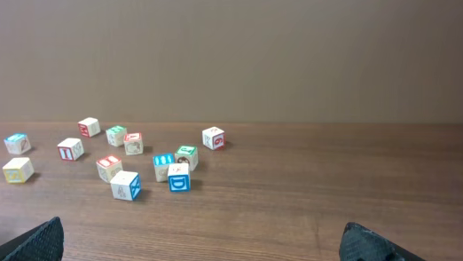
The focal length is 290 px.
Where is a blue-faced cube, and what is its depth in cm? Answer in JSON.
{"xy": [125, 183], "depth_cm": 39.6}
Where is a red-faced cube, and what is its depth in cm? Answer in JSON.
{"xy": [214, 134], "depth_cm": 51.2}
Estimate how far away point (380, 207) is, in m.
0.360
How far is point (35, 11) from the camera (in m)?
0.595
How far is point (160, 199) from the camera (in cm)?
40.5
